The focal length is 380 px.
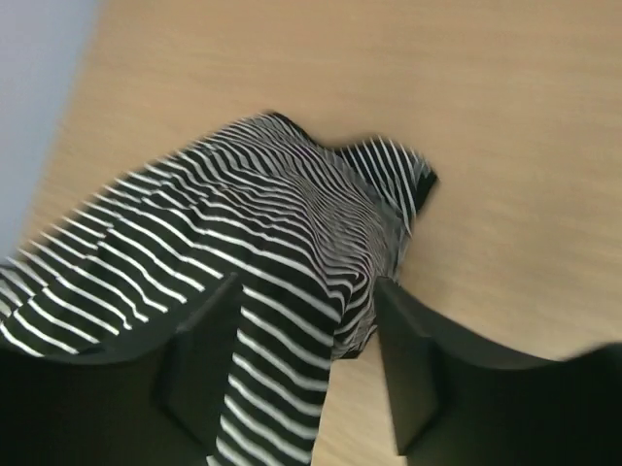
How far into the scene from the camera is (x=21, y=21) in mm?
643

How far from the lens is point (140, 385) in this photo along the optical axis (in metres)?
0.06

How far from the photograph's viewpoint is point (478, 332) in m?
0.39

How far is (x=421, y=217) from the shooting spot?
435mm

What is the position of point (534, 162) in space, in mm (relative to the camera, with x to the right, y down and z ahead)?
(234, -74, 399)

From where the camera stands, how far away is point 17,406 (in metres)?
0.04

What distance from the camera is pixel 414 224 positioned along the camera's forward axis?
1.430ft

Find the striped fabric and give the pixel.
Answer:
(253,223)

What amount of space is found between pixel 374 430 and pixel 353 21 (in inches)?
20.22

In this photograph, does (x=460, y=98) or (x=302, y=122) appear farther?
(x=302, y=122)

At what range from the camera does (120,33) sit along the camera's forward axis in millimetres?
702

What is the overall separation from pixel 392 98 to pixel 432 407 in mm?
452

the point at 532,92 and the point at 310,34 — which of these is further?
the point at 310,34

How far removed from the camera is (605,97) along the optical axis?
0.38 metres

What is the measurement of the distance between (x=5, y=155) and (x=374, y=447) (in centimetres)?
76.7

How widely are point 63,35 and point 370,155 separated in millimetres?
643

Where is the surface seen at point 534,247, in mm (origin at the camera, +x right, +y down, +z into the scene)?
(226, 15, 386)

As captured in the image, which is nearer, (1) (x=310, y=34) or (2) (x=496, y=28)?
(2) (x=496, y=28)
